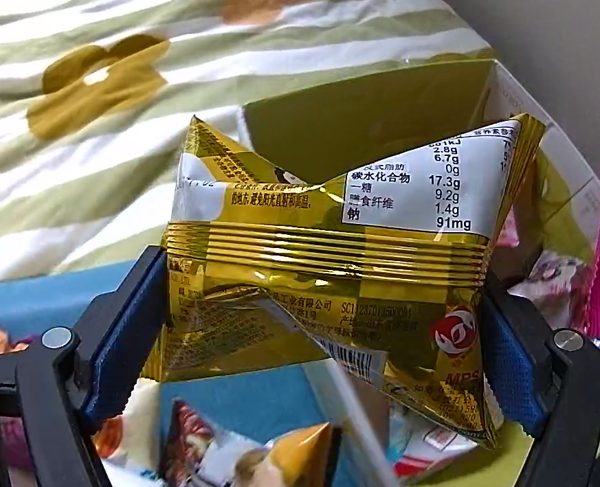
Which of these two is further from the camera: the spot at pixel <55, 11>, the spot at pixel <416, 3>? the spot at pixel <416, 3>
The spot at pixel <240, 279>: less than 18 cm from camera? yes
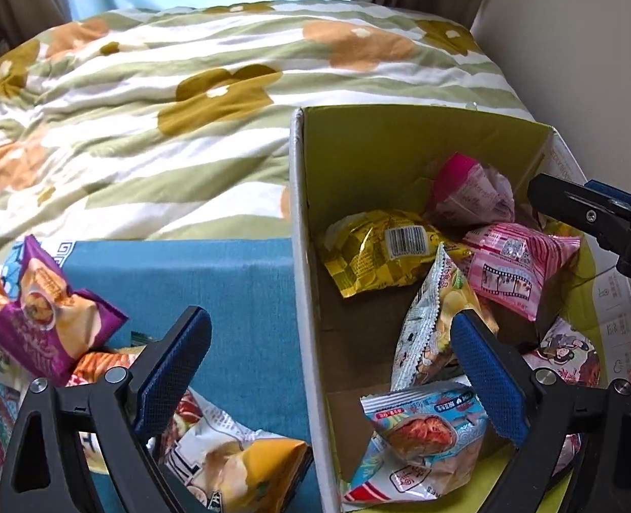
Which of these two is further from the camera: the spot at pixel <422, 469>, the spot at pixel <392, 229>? the spot at pixel <392, 229>
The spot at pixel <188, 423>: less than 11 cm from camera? no
